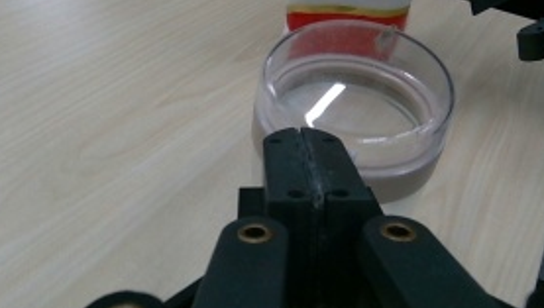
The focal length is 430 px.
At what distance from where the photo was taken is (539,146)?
314mm

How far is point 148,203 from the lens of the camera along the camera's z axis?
9.98 inches

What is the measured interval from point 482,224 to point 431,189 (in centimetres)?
3.6

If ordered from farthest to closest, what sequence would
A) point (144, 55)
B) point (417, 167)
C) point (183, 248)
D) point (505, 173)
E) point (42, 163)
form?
1. point (144, 55)
2. point (505, 173)
3. point (42, 163)
4. point (183, 248)
5. point (417, 167)

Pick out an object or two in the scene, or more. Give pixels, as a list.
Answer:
- jar (354,101)

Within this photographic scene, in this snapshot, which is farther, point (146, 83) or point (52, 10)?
point (52, 10)

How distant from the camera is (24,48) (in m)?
0.359

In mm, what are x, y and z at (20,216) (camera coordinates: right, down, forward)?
(-143, 36, 240)

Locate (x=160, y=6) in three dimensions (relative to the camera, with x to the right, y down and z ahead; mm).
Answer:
(-116, -152, 431)

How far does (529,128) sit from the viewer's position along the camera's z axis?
32.8 centimetres

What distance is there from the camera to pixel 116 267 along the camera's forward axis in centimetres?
22.3

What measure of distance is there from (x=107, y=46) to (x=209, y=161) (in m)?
0.170

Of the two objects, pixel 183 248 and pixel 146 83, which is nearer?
pixel 183 248

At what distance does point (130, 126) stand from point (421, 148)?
210 mm

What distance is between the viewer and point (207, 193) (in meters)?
0.262

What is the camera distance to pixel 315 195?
8.3 centimetres

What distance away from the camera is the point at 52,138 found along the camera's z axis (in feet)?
0.935
